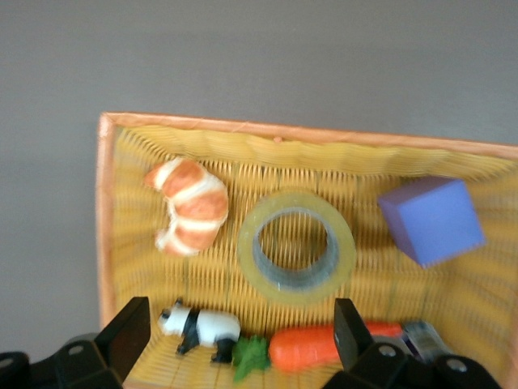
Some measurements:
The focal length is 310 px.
The tape measures 11 cm across.
From the viewpoint of this photo, the tape is 31 cm away.
The Euclidean distance from the yellow woven tray @ <464, 295> to the tape @ <306, 285> measures 17 cm.
